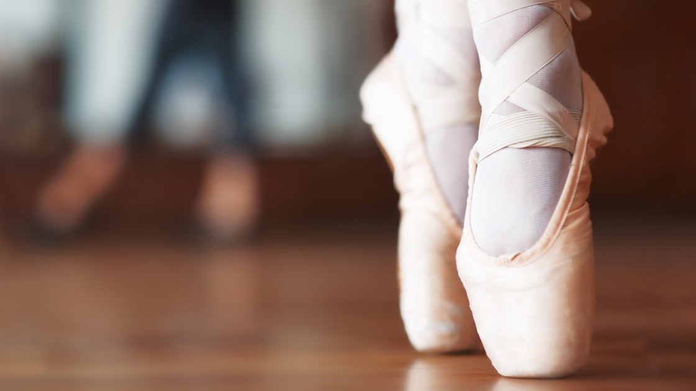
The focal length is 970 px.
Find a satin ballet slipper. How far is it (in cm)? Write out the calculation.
Position in the image: (542, 275)
Endpoints: (511, 375), (595, 85)
Span in pixels = √((595 − 511)² + (375 − 85)²) = 302 px
Physical span ≈ 21.0 cm
Distance from the camera = focal length × physical span ÷ span in pixels = 970 × 21.0 ÷ 302 = 67.5 cm
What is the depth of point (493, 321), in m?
0.686
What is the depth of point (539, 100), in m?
0.688
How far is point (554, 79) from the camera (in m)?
0.696
